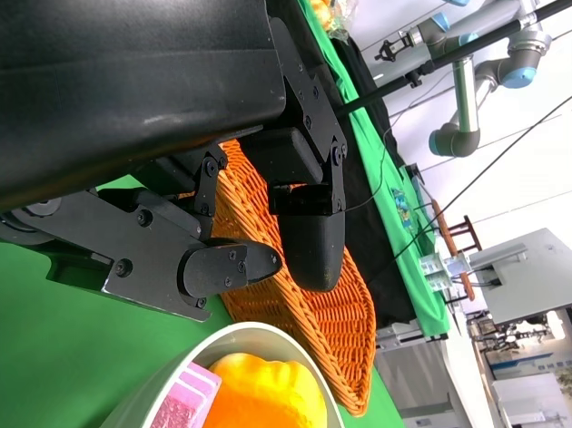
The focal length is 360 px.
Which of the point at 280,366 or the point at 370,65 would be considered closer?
the point at 280,366

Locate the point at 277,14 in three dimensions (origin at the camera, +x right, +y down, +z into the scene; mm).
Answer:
(-20, -470, 835)

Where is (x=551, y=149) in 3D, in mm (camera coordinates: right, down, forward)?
(1325, -324, 1731)

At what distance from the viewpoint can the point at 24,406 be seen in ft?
0.609

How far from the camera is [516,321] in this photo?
1167mm

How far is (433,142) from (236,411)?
1.494 metres

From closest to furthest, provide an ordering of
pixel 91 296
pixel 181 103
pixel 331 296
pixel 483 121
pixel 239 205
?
pixel 181 103
pixel 91 296
pixel 239 205
pixel 331 296
pixel 483 121

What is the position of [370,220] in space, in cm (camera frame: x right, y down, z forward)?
(22.5, 1.8, 94.2)

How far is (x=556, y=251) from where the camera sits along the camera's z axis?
1.324m

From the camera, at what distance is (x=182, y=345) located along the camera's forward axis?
289mm

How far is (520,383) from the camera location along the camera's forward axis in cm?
569.1

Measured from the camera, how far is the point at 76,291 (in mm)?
231

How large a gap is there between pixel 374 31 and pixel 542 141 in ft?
3.279

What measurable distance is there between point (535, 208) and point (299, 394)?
209.1 cm

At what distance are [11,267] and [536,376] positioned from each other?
7301 millimetres

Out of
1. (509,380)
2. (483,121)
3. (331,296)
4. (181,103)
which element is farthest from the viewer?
(509,380)

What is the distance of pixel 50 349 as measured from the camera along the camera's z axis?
8.08 inches

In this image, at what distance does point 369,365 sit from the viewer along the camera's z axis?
0.392 meters

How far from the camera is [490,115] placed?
177.5cm

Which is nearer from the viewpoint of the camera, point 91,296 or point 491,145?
point 91,296

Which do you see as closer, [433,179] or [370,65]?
[370,65]

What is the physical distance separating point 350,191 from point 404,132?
113.6 cm

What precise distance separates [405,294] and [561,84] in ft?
4.802
